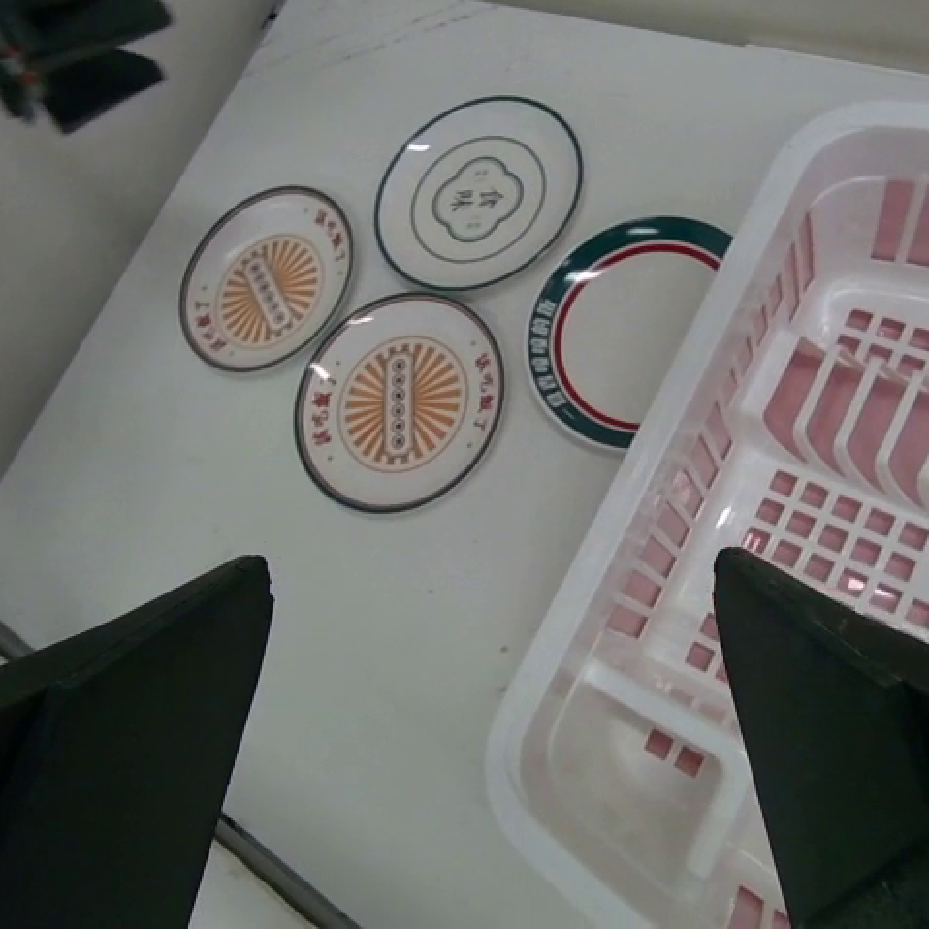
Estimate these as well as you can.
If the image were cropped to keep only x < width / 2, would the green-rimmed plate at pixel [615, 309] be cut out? yes
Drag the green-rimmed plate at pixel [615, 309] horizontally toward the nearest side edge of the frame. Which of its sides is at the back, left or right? left
